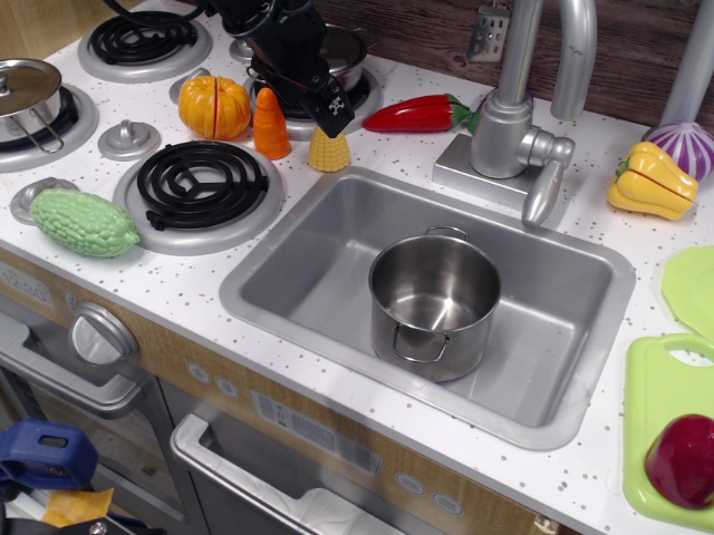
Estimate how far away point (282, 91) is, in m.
0.536
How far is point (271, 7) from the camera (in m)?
0.437
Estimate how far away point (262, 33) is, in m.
0.445
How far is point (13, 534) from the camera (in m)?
0.258
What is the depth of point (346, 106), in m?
0.503
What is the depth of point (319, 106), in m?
0.475
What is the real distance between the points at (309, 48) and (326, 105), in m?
0.041
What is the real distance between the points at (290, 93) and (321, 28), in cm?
7.9
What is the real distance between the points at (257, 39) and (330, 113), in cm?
7.3
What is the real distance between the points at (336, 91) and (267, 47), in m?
0.056
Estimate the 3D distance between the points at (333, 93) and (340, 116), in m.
0.038
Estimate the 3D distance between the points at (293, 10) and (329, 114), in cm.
7.4
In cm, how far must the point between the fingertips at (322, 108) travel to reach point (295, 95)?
2.9
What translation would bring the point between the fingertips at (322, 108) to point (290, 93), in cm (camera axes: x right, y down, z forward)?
-2.6, -1.4, 0.7
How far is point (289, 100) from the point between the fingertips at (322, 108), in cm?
3.1
